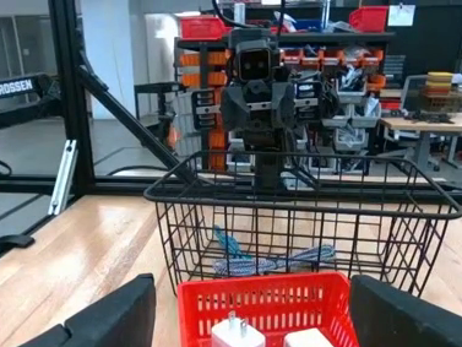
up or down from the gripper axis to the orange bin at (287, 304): Down
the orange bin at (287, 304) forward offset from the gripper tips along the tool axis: 8.6 inches
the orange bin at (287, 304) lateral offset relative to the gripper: Right 2.3 inches
